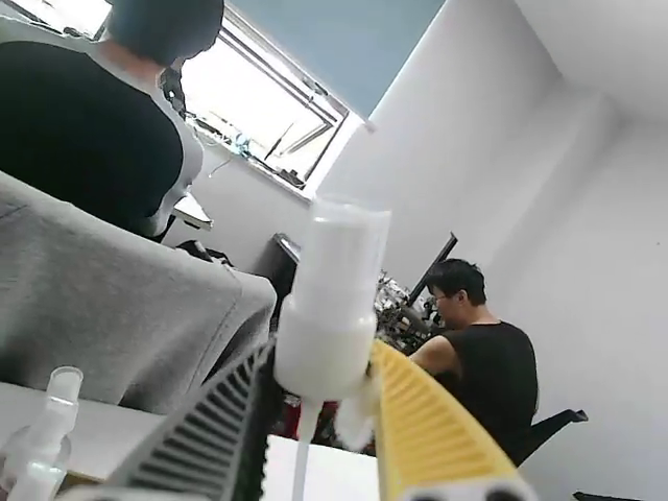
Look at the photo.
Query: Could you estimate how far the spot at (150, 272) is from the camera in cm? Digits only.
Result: 48
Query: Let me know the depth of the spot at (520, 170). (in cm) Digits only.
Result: 347
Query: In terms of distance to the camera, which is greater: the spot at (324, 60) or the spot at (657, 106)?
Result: spot at (657, 106)
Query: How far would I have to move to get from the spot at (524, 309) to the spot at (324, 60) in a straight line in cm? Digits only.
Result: 203
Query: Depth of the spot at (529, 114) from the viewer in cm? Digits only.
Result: 359
